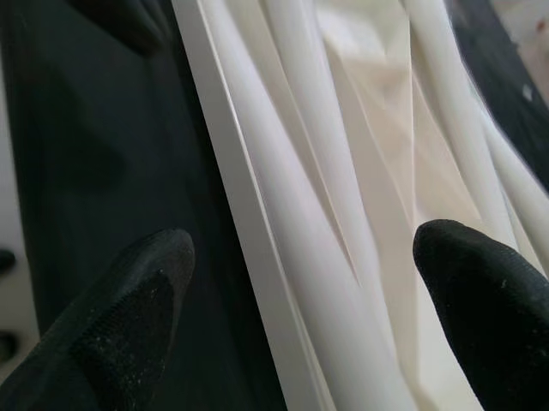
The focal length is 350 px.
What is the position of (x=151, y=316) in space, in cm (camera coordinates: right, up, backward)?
(-2.6, -2.4, -7.2)

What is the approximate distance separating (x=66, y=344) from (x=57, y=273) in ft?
0.407

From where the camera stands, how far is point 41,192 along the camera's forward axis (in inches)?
6.58

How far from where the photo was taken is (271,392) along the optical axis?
0.182 meters

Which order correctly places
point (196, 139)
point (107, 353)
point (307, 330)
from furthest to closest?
point (196, 139)
point (307, 330)
point (107, 353)

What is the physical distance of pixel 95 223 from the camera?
0.174 metres

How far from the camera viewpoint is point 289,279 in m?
0.160

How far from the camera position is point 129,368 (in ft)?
0.211

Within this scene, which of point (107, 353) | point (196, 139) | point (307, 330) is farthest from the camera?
point (196, 139)

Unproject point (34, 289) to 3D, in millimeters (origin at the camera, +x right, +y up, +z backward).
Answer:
(-108, -40, -157)

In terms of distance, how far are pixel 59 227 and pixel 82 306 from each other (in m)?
0.125

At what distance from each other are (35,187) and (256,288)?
4.62 inches

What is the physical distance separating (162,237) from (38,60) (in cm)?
16.4

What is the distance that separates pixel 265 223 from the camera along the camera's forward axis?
0.166 meters

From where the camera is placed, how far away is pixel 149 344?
2.81 inches

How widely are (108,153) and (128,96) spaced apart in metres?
0.038

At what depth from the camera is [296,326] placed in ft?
0.519

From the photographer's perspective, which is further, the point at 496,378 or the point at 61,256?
the point at 61,256

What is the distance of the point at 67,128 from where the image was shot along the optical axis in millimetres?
182

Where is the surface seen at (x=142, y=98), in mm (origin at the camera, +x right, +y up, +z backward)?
(-78, 61, -206)

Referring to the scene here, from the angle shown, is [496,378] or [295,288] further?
[295,288]

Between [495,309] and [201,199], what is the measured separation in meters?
0.161

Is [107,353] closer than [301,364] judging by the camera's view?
Yes
